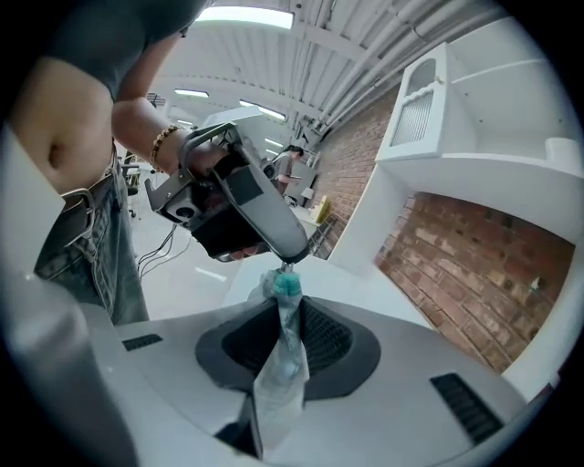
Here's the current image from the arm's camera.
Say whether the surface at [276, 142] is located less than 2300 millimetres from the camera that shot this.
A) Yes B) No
B
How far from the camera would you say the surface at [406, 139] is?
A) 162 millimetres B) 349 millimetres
B
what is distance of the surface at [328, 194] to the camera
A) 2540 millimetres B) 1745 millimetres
B
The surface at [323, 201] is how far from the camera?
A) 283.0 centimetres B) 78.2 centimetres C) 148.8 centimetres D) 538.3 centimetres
C
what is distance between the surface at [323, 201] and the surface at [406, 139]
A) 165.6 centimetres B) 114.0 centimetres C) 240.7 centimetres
B
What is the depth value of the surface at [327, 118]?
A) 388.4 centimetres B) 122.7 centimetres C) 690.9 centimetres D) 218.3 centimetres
D
